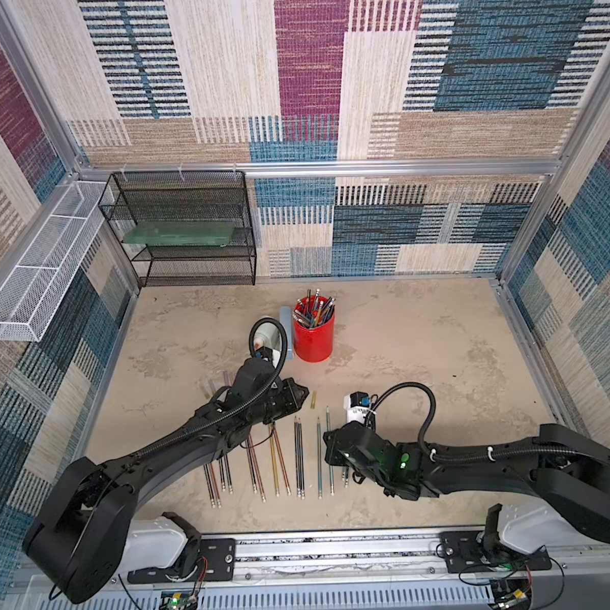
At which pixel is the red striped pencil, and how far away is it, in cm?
(216, 491), 83.1 cm
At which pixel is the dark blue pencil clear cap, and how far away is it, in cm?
(295, 418), 94.2 cm
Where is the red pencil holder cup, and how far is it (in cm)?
(313, 315), 96.4 cm
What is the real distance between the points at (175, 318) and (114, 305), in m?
0.190
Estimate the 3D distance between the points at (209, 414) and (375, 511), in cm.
42.8
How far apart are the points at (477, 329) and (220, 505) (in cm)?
82.4
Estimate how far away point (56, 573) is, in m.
0.413
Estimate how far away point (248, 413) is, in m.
0.661
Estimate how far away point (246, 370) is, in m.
0.656
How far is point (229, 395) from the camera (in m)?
0.672
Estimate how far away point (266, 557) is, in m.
0.763
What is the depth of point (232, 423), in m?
0.625
